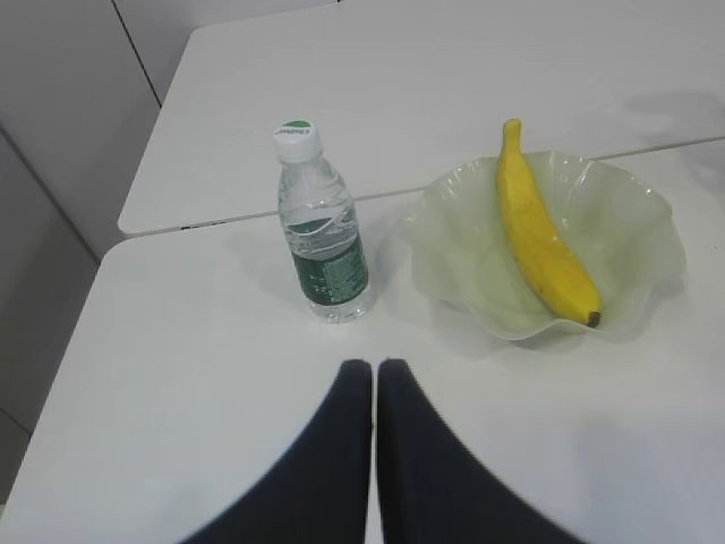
If the bottle near 318,218 were turned to face toward the banana, which way would it face in the image, left or right?
a: left
b: right
b
If the picture were gradually cropped from its right side, which of the bottle near 318,218 or the banana would survive longer?
a: the bottle
b: the banana
a
